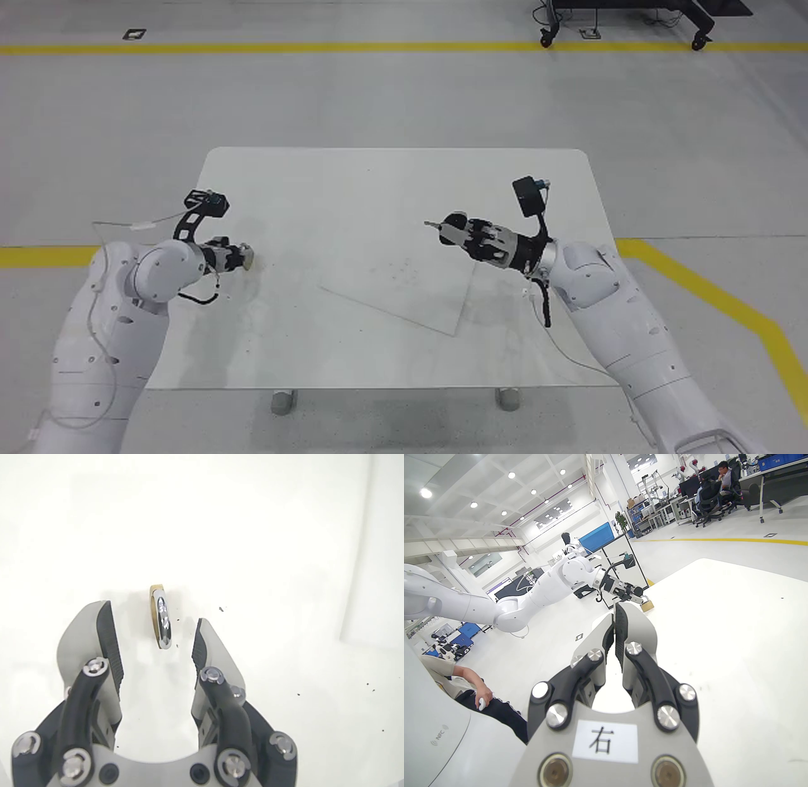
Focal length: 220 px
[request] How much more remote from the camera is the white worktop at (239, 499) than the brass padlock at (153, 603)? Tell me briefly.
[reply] About 2.5 cm further away.
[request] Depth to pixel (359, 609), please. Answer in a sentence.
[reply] It's roughly 22.2 cm from the lens.
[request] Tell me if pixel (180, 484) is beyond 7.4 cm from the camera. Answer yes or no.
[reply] Yes.
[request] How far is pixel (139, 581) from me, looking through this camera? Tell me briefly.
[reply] Close to 17.1 cm.
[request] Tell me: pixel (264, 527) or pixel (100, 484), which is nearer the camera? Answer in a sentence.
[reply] Pretty sure it's pixel (100, 484).
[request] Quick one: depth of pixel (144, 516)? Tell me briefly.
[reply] About 16.5 cm from the camera.
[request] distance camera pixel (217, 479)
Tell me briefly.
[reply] Roughly 17.6 cm.
